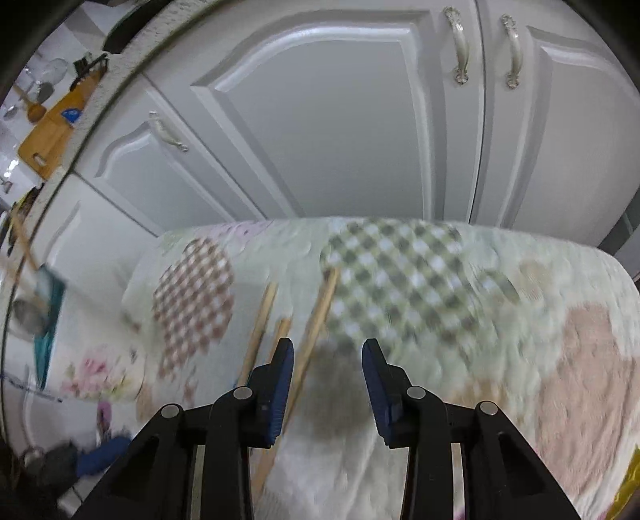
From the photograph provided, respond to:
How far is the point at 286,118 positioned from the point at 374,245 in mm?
264

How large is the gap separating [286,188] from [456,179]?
0.314 metres

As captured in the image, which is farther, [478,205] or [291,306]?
[478,205]

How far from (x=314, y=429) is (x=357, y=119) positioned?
357 millimetres

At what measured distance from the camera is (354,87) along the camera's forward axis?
238 mm

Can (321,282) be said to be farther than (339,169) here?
No

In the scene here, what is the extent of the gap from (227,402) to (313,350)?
0.283 feet

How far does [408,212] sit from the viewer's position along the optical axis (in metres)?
0.457

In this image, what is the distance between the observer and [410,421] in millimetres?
70

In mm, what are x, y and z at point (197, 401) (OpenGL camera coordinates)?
(-102, -96, -166)

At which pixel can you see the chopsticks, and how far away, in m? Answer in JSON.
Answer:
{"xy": [316, 319], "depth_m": 0.161}

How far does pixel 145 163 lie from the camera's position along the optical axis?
0.380 m

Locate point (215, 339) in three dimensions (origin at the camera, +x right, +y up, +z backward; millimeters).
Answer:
(-88, -46, -184)

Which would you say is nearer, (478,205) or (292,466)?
(292,466)

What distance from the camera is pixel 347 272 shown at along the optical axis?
16.7cm

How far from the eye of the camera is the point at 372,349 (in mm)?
108

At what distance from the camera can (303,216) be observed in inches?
20.66

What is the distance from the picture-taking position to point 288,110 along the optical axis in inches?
11.18
